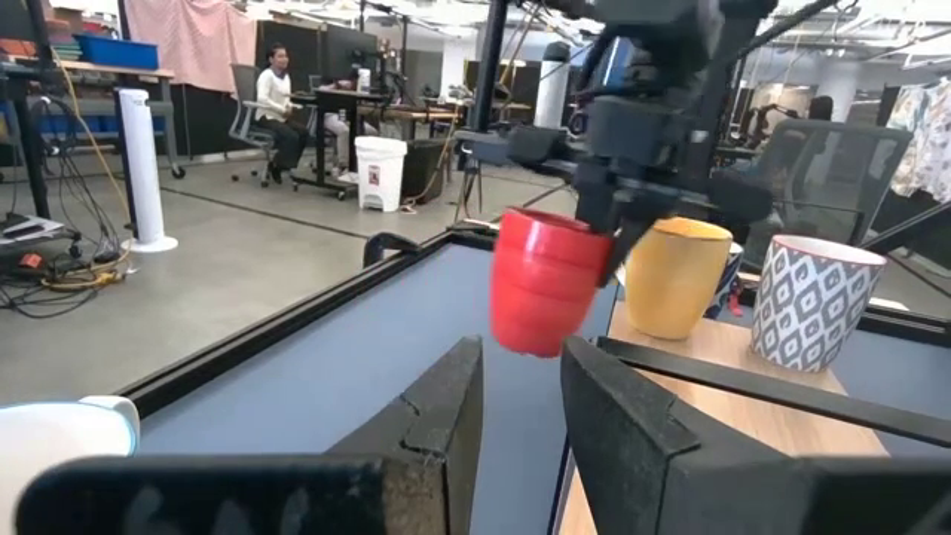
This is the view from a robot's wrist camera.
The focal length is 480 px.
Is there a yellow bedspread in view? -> No
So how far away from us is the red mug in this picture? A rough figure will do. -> 0.35m
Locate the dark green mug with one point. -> Can't see any dark green mug
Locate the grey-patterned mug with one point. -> (810, 297)
